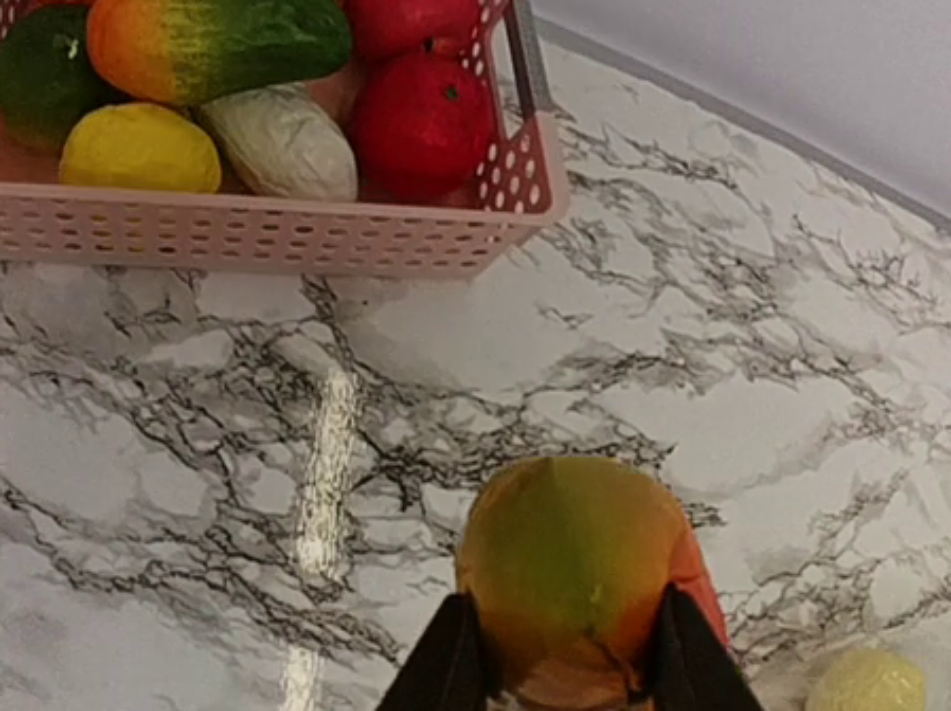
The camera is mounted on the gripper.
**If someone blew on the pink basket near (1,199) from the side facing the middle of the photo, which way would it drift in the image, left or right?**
Left.

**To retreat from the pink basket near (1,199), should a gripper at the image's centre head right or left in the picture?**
Right.

